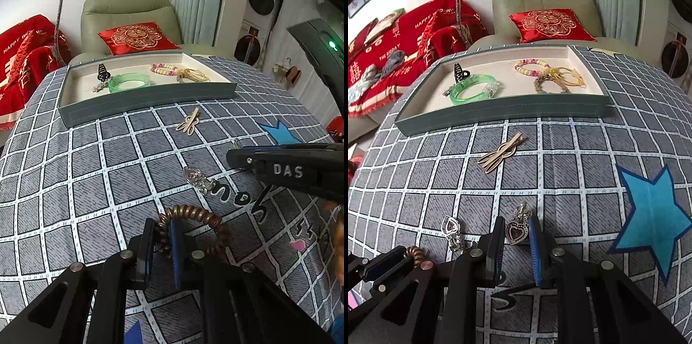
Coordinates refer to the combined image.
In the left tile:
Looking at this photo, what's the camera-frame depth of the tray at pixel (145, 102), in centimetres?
About 21.6 cm from the camera.
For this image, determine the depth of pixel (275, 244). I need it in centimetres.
Maybe 12.8 cm.
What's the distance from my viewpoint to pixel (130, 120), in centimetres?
Depth: 20.4 cm.
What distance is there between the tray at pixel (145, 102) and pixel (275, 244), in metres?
~0.238 m
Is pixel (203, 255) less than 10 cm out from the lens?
yes
